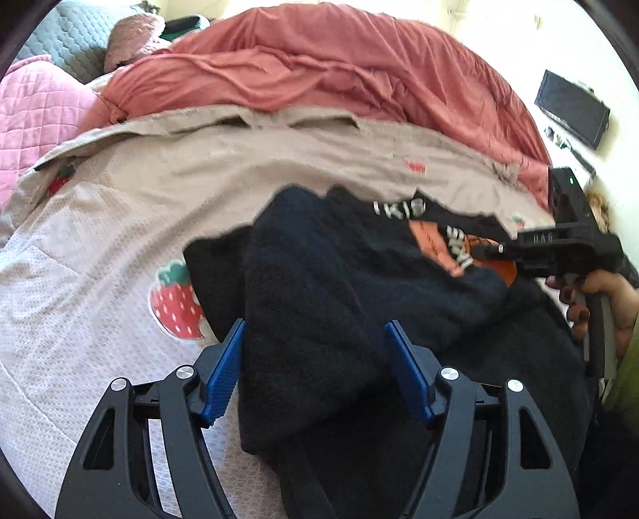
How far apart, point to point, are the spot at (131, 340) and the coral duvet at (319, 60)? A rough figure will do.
59 cm
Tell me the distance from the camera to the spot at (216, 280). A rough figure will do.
15 cm
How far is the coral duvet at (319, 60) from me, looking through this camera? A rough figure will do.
40 cm
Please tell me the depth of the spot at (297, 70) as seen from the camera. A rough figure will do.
39 cm
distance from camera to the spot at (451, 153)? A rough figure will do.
51 cm
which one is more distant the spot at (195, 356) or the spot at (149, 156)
the spot at (149, 156)
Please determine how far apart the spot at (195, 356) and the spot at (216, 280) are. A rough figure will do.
5 cm
